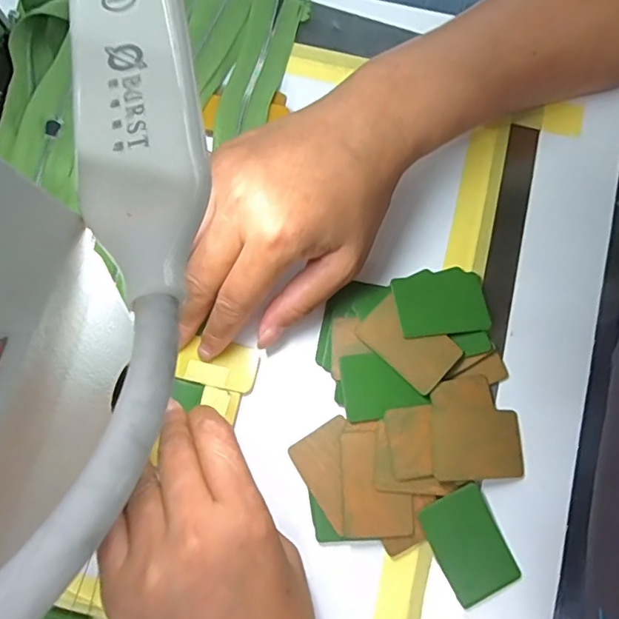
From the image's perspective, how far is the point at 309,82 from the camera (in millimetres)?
333

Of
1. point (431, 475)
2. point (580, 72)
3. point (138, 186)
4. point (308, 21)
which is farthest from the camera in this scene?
point (308, 21)

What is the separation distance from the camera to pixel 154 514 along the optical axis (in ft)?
0.68

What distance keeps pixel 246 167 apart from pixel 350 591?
0.21 m

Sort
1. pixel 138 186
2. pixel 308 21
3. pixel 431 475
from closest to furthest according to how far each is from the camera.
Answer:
pixel 138 186 → pixel 431 475 → pixel 308 21

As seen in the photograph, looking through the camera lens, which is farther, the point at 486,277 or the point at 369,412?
the point at 486,277

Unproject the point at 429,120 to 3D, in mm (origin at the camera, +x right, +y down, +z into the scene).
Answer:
(59, -92, 248)

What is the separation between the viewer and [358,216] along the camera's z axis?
0.24 metres

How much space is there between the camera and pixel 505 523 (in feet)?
0.86

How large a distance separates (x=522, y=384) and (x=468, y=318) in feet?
0.15

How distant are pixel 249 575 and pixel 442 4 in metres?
0.37

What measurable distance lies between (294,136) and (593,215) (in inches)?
7.63

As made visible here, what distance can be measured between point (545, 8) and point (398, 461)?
247 mm

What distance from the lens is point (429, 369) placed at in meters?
0.27

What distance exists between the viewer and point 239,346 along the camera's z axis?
28.0 cm

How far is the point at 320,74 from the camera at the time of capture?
33.4 centimetres

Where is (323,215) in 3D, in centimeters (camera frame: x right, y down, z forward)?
(0.6, -4.3, 22.9)

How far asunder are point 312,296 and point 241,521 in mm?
110

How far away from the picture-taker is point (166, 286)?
0.322 feet

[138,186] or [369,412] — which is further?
[369,412]

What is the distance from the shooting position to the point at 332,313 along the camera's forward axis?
28.8 centimetres

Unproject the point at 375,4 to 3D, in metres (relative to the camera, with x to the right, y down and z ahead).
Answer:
(0.045, -0.209, 0.348)
